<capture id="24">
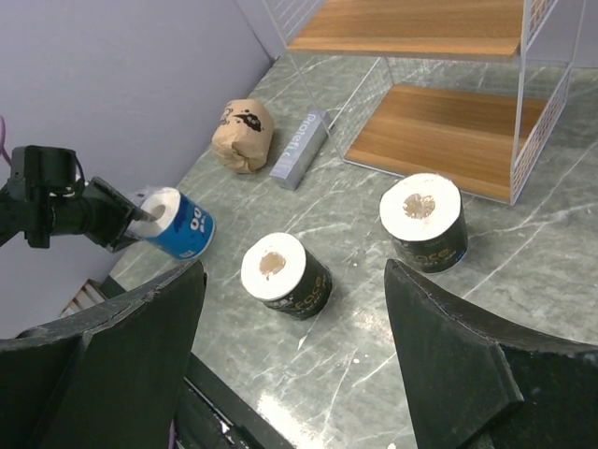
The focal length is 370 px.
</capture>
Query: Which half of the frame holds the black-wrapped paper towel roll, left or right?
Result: right
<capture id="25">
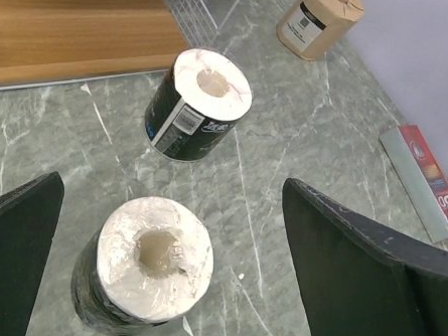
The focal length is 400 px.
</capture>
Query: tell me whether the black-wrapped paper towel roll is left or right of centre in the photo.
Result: left
